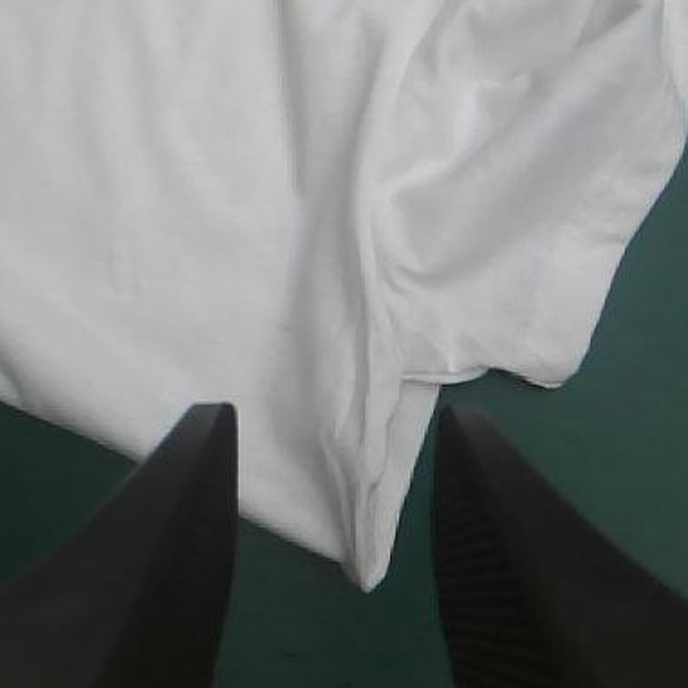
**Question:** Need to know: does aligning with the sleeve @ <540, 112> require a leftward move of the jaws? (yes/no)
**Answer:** No

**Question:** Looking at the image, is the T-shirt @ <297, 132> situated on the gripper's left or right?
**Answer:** Pretty sure it's left.

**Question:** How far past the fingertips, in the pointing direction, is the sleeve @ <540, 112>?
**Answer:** About 202 millimetres along the axis.

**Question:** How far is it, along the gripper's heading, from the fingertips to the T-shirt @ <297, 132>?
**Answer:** 216 millimetres.

